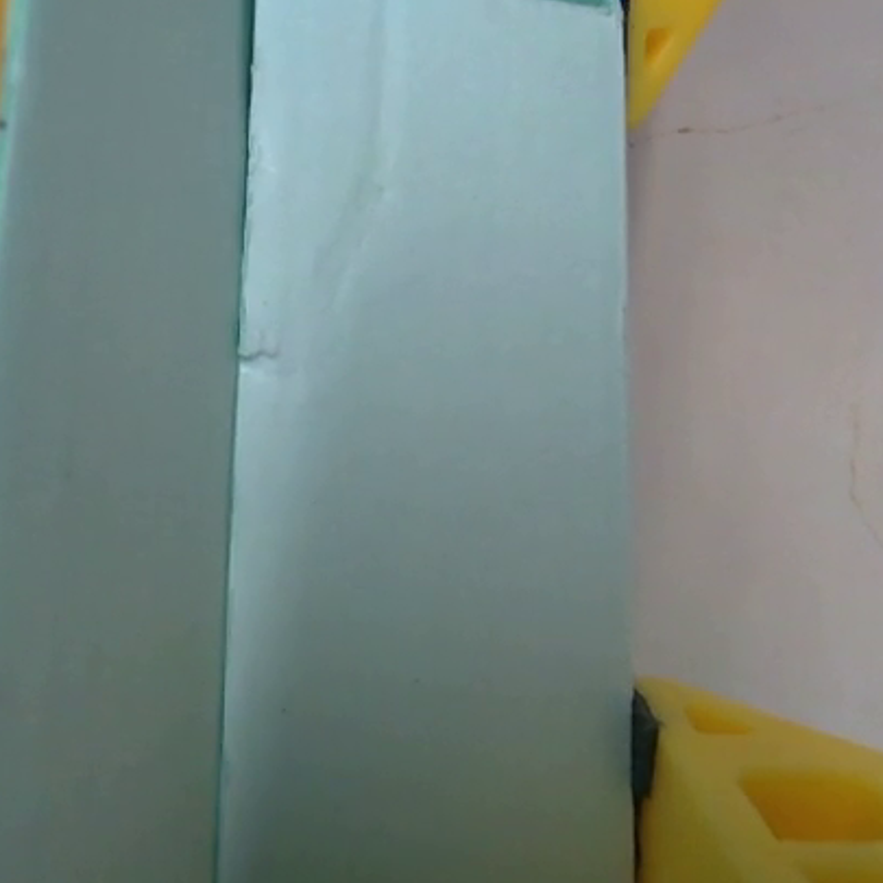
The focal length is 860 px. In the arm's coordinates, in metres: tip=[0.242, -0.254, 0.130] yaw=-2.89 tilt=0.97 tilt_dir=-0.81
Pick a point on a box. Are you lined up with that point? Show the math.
Box: pixel (400, 456)
Spot straight below the gripper: (414, 729)
Offset right in the image ≈ 0.014 m
Offset up in the image ≈ 0.024 m
Image right, in the arm's axes = (cos(yaw), sin(yaw)) = (cos(-2.89), sin(-2.89)) = (-0.969, -0.249)
Image up, in the arm's axes = (-sin(yaw), cos(yaw)) = (0.249, -0.969)
Move = offset right × image right + offset up × image up = 0.014 × (-0.969, -0.249) + 0.024 × (0.249, -0.969) = (-0.008, -0.027) m
New position = tip + move = (0.242, -0.254) + (-0.008, -0.027) = (0.234, -0.281) m
Distance to move = √((-0.008)² + (-0.027)²) = 0.028 m
Lined up (within 0.02 m)? 0.028 ≥ 0.02, so no
